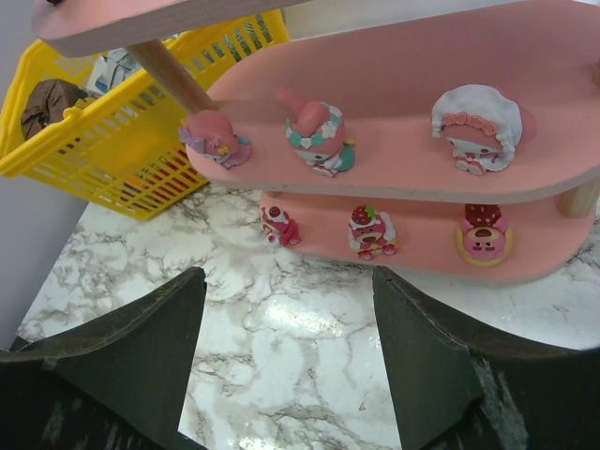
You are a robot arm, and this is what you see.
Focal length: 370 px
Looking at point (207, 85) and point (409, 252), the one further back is point (207, 85).
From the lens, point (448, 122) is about 21.1 centimeters away.
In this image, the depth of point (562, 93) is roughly 24.2 centimeters.
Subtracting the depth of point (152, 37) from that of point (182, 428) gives 27.2 centimeters.
